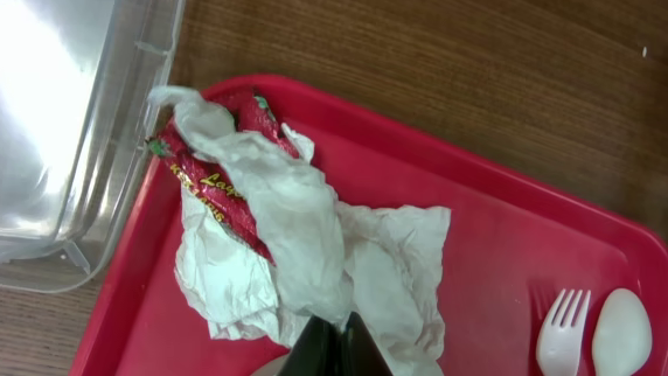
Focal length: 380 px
Q1. How far is the point at <173, 225> to the point at <189, 362> in millimeters?
A1. 66 mm

Q2. By what amount is the point at <464, 14> deeper than the point at <189, 362> in millimeters?
A2. 33 mm

Q3. Depth to the point at <188, 98>, please. (in millimeters)
A3. 154 mm

Q4. For this image, determine the depth of the point at <173, 225>. (in millimeters)
A4. 181 mm

